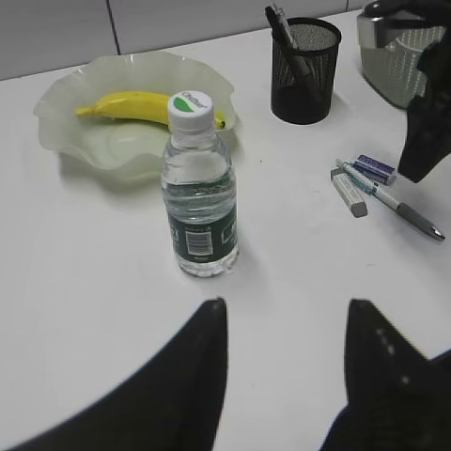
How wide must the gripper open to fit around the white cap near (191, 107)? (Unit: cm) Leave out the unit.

3.0

